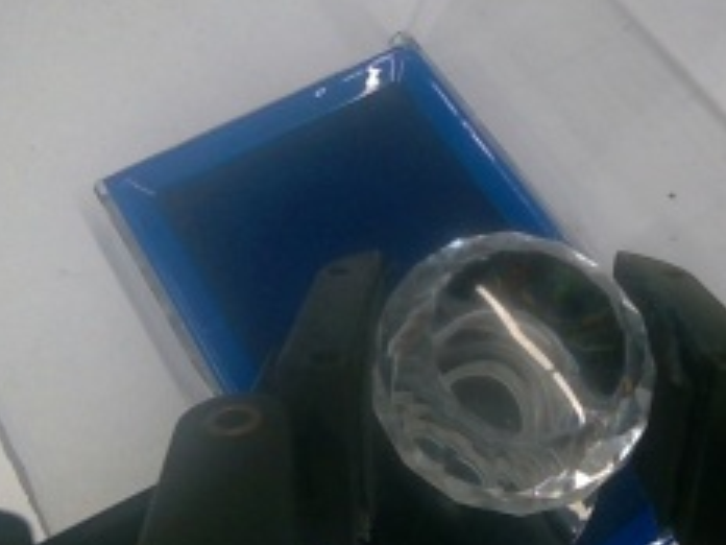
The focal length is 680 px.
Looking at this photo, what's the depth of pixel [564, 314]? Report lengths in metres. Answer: 0.086m
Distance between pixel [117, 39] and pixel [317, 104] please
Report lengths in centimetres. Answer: 6.7cm
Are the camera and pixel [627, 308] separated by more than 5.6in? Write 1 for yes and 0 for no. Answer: 0
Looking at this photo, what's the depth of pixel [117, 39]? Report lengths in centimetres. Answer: 19.9cm
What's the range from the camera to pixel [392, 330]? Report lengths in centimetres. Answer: 9.0cm
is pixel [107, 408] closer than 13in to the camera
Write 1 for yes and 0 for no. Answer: 1
